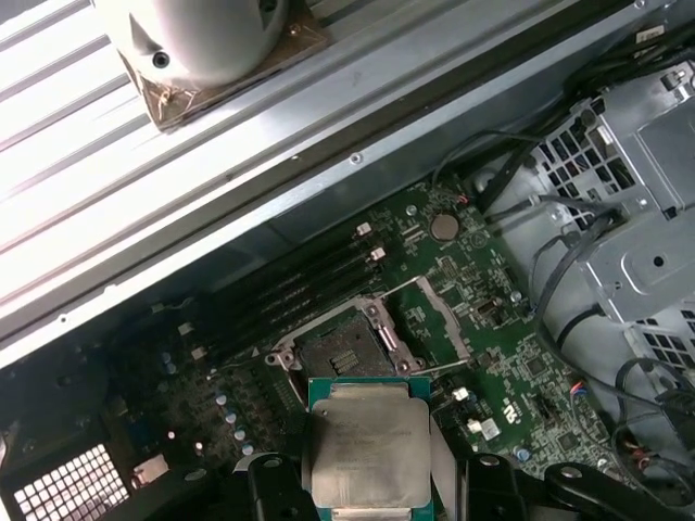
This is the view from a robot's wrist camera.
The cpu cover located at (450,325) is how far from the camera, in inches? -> 12.6
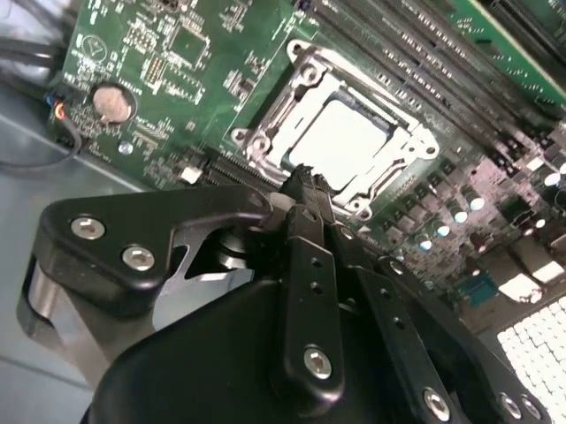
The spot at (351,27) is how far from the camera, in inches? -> 6.5
